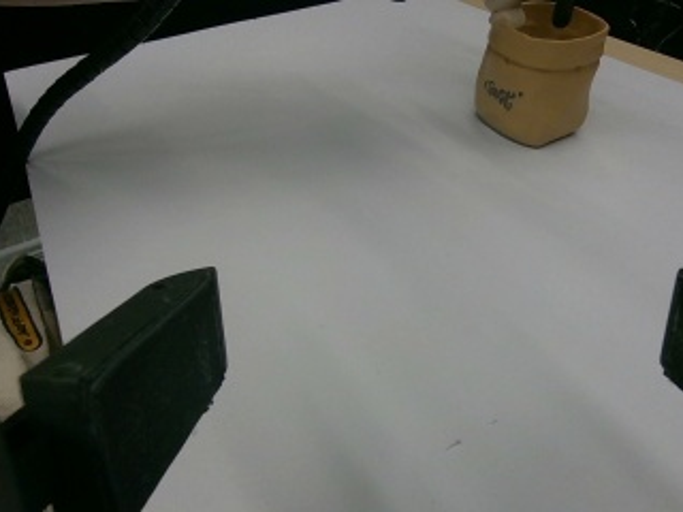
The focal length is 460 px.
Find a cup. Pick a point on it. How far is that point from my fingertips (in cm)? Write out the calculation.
Where the fingertips would meet: pixel (439, 291), depth ≈ 11.2 cm
Cup: pixel (538, 71), depth ≈ 29.7 cm
Forward = object depth − fingertip depth = 29.7 − 11.2 = 18.5 cm
Right of the fingertips ≈ 7.9 cm
Down from the fingertips ≈ -12.8 cm
Distance = √(forward² + right² + down²) = √(18.5² + 7.9² + (-12.8)²) = 23.8 cm
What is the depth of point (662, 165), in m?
0.317
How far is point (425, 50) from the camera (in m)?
0.471
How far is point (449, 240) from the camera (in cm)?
26.6
